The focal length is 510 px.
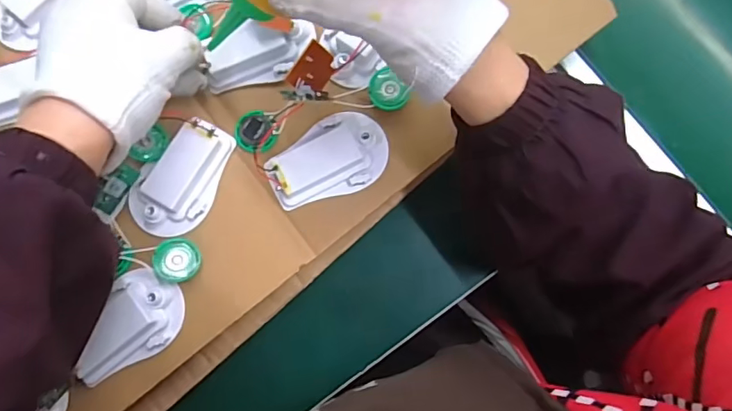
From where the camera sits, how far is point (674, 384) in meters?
0.266

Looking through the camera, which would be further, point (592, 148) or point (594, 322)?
point (594, 322)

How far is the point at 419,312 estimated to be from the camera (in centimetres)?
35.7

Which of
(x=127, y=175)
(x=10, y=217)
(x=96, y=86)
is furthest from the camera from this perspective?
(x=127, y=175)

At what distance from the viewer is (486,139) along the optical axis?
10.51 inches

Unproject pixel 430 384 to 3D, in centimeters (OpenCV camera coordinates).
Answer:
(3.6, 9.9, 28.3)

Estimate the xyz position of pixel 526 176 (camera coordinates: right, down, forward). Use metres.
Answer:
(0.082, -0.015, 0.260)

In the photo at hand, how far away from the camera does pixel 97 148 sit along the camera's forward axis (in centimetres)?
24.7

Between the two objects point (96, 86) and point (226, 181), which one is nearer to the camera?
point (96, 86)

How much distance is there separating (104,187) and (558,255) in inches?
10.63

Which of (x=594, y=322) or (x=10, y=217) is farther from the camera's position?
(x=594, y=322)

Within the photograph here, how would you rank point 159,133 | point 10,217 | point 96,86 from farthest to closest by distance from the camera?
point 159,133 → point 96,86 → point 10,217

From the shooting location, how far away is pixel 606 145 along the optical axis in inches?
10.12

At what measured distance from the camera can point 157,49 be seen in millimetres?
273

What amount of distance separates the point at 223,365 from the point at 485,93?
0.826 ft

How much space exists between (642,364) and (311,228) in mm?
212

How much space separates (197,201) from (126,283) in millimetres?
68

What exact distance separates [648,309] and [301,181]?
216 mm

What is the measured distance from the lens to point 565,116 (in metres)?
0.254

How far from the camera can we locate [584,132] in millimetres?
253

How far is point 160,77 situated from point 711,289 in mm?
320

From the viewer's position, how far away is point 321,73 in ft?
1.111

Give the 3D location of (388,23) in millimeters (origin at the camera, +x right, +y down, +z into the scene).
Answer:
(10, -77, 217)
